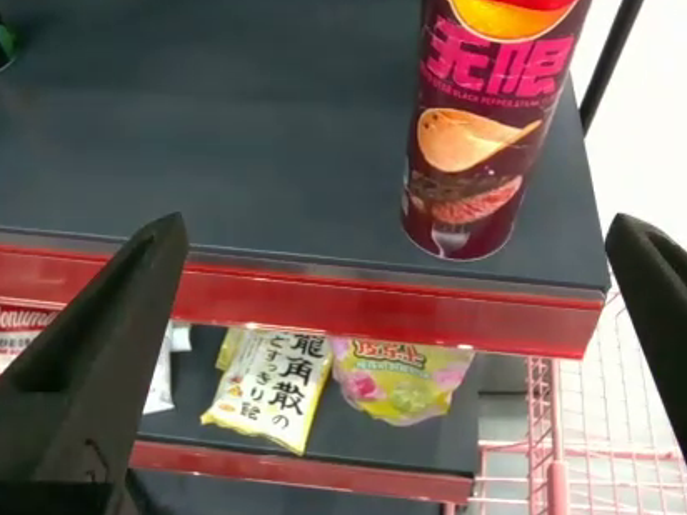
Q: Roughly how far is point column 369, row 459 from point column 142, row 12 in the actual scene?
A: Around 0.523 m.
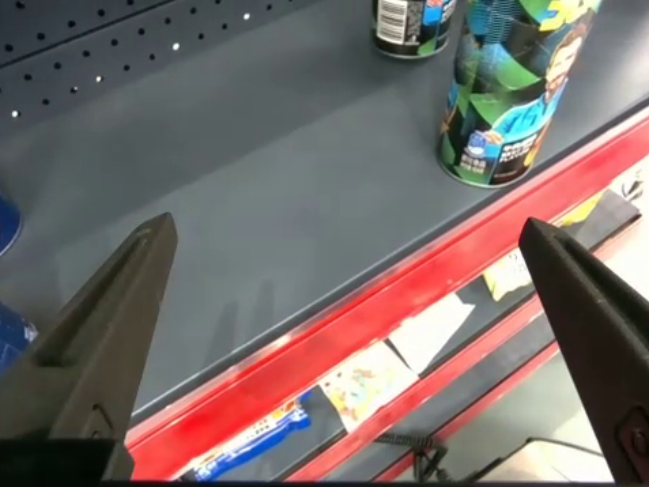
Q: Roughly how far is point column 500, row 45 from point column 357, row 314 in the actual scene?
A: Around 0.165 m.
